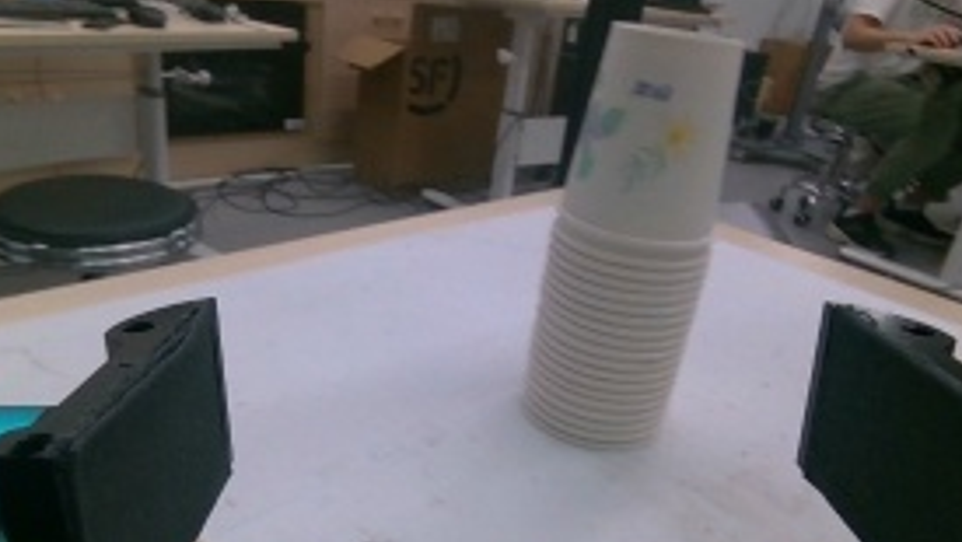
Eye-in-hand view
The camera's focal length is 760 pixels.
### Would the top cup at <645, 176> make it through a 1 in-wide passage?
No

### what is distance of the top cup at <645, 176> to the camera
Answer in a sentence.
The top cup at <645, 176> appears at a camera distance of 0.304 m.

